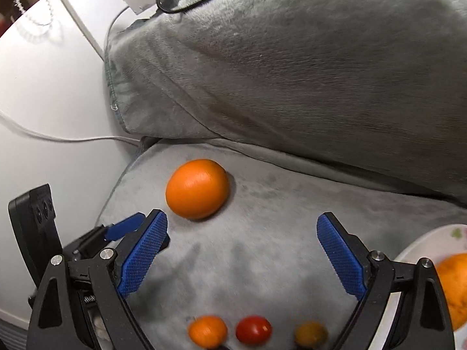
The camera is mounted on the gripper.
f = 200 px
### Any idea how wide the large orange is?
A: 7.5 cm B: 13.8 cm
A

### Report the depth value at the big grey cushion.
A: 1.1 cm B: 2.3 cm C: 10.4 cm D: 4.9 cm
C

